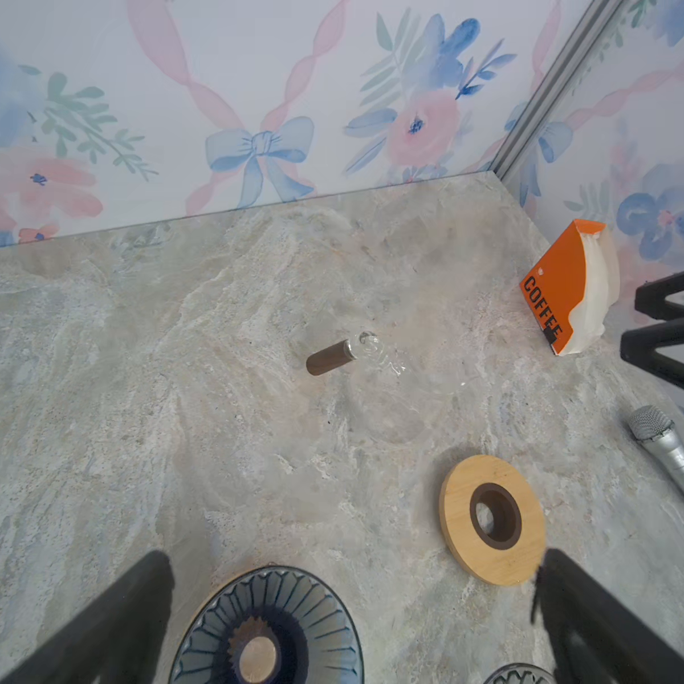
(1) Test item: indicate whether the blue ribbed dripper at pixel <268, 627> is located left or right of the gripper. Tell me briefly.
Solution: That's left.
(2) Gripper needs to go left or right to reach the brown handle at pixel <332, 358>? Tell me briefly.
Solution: Pretty sure it's left.
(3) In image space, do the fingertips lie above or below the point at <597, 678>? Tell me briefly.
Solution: The fingertips appear above the point at <597, 678> in the image.
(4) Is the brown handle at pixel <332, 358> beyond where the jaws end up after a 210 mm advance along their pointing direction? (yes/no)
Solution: yes
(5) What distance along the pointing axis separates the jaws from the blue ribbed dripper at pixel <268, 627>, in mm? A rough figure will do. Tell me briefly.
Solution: Approximately 83 mm.
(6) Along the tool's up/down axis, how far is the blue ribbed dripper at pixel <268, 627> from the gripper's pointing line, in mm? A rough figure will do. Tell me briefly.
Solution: 170 mm down in the wrist view.
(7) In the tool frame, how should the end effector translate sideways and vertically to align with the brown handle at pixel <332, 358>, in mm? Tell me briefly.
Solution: Go 19 mm left and 91 mm down.
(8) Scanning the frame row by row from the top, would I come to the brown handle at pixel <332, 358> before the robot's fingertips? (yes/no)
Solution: Yes.
